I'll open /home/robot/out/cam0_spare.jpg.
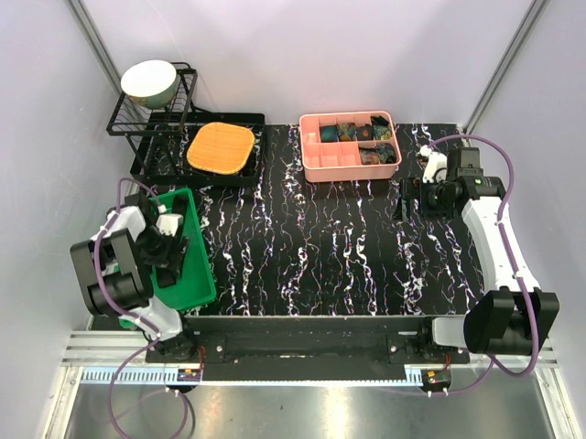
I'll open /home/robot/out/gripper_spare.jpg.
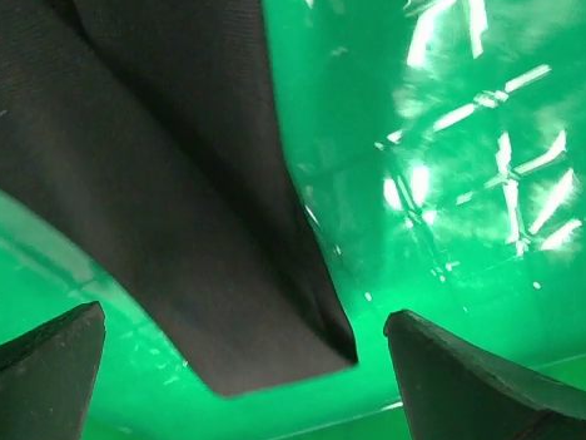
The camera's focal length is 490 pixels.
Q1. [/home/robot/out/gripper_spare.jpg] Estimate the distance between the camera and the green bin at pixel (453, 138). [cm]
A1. About 12.2 centimeters from the camera.

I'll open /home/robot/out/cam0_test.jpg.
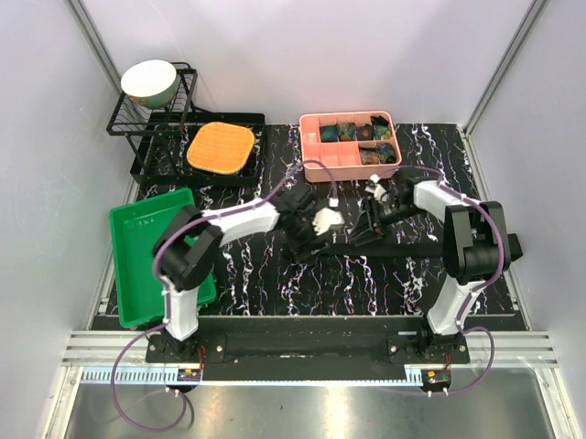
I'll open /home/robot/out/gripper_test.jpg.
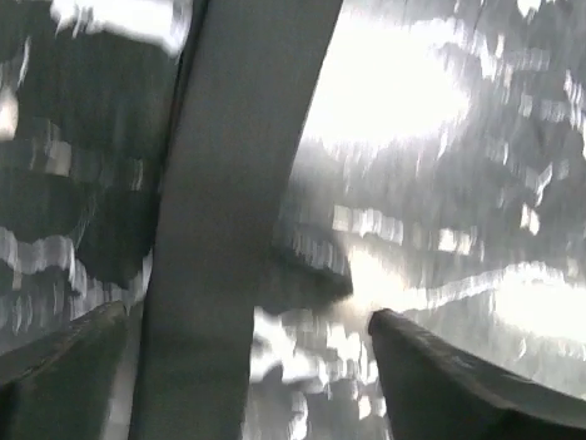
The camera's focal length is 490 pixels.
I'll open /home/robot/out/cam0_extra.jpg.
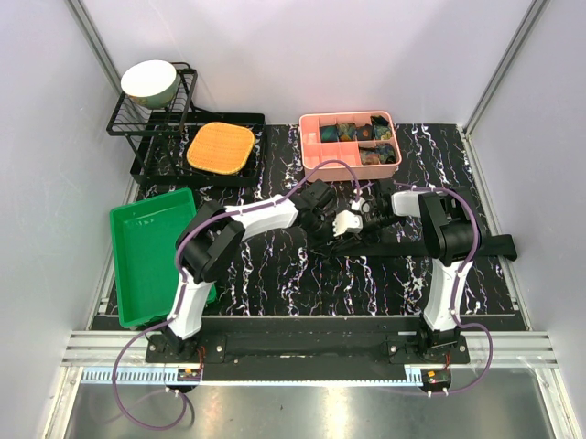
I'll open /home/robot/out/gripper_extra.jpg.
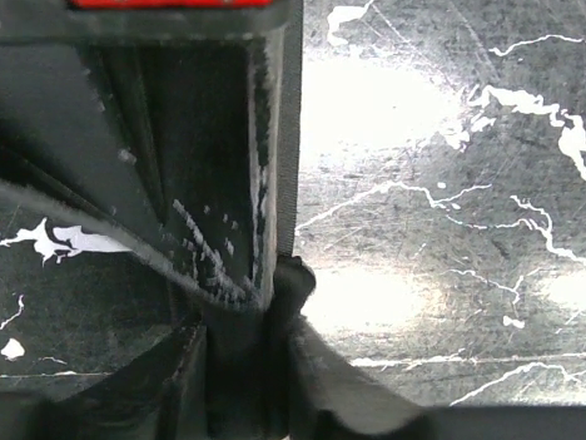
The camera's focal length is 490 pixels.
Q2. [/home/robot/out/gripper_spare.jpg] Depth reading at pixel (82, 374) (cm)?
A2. Its depth is about 12.2 centimeters.

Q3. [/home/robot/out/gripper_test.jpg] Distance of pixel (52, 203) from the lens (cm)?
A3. It's roughly 13.6 centimeters from the lens.

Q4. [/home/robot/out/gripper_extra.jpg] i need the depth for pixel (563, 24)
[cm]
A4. Pixel (563, 24) sits about 15.8 centimeters away.

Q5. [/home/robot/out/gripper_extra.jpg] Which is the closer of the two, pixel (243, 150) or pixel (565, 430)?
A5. Pixel (565, 430) is in front.

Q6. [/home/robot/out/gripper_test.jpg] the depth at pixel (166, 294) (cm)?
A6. Looks like 14.6 centimeters.

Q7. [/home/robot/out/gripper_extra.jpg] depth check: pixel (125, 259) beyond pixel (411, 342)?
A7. No

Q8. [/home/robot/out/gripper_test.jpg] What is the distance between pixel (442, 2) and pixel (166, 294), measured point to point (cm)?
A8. Around 11.6 centimeters, point to point.

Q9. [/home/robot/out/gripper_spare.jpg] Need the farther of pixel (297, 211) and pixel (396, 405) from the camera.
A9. Pixel (396, 405) is further away.

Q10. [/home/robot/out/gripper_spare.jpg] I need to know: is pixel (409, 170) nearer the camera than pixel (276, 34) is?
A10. No

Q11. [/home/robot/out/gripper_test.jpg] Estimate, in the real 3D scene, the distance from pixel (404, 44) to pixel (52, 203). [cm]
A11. They're about 11.1 centimeters apart.

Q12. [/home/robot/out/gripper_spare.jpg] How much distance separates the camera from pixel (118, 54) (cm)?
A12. Its depth is about 9.7 centimeters.

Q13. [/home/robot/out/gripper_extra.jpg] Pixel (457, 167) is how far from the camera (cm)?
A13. It's about 15.9 centimeters away.

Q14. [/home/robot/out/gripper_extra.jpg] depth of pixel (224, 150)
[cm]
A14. I'd estimate 8.7 centimeters.

